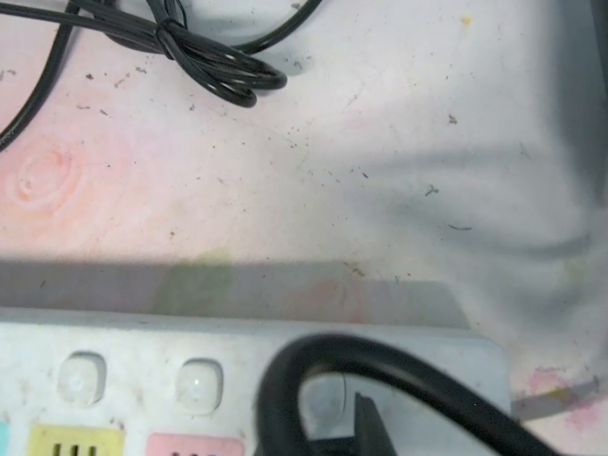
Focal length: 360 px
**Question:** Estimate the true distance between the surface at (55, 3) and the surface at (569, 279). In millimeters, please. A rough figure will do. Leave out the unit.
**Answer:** 271

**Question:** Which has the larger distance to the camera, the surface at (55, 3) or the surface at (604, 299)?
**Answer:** surface at (55, 3)

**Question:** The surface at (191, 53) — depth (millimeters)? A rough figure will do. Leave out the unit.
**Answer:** 148

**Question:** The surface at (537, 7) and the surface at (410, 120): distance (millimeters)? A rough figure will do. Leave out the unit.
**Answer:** 76

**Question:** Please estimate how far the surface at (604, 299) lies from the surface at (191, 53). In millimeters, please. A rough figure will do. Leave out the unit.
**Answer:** 191

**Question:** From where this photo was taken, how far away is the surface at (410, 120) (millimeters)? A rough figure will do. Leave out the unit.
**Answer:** 156

